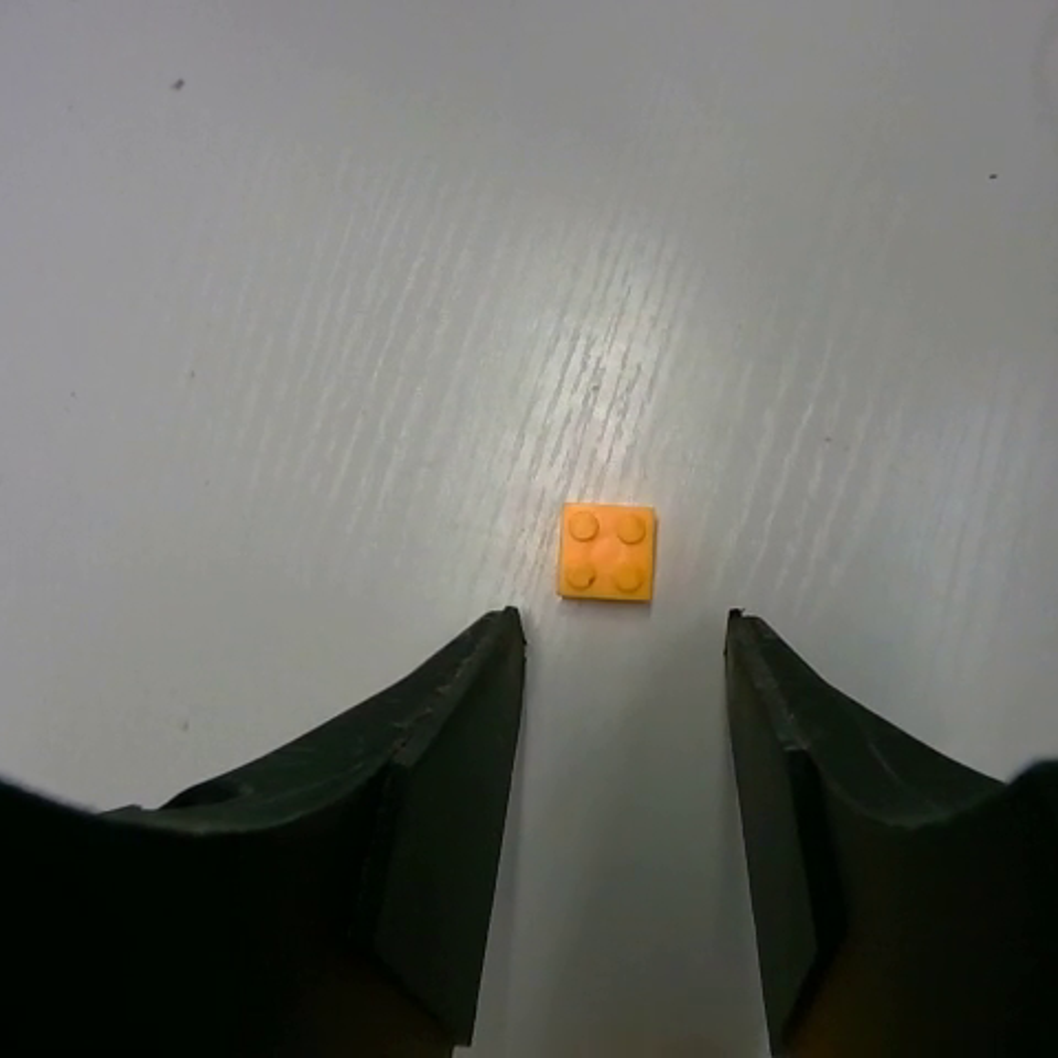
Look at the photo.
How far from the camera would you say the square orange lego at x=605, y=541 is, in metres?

~0.150 m.

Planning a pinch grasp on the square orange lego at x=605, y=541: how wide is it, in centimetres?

~1.6 cm.

